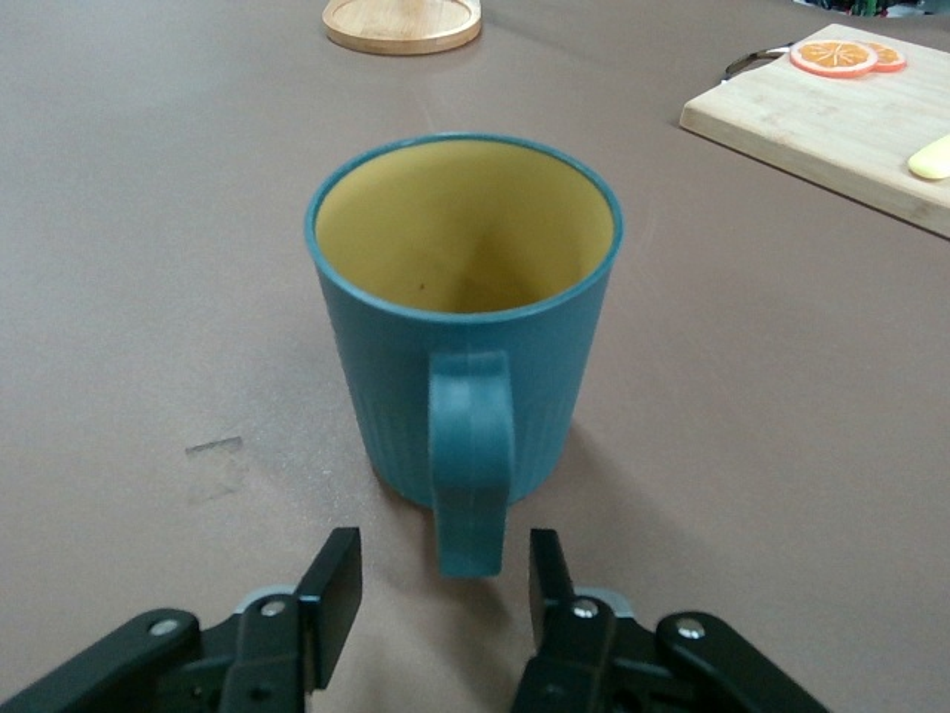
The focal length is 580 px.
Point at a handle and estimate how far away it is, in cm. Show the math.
Position in the image: (469, 385)
Opposite edges: (431, 464), (512, 464)
Apparent span = 512 - 431 = 81 px
True span: about 1.7 cm
Depth = focal length * true span / apparent span = 580 * 1.7 / 81 = 12.2 cm
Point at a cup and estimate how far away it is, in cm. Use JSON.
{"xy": [463, 248], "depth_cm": 20.3}
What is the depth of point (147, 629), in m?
0.106
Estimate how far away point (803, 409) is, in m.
0.231
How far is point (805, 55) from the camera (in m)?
0.426
